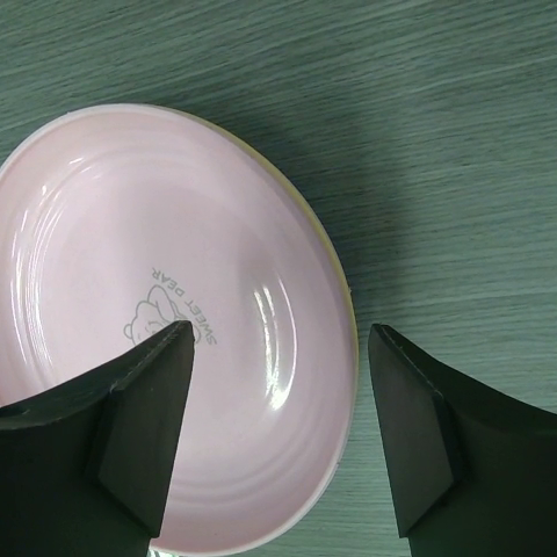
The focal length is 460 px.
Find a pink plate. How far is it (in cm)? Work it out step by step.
Position in the image: (131, 219)
Edges: (2, 164), (335, 468)
Size in the image = sqrt((335 - 2)^2 + (468 - 164)^2) = 451 px
Physical size ≈ 18.6 cm
Distance from the camera = focal length * physical size / size in the image = 460 * 18.6 / 451 = 19.0 cm
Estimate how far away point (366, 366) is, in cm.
21.4
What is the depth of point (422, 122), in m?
0.185
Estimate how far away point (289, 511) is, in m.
0.181
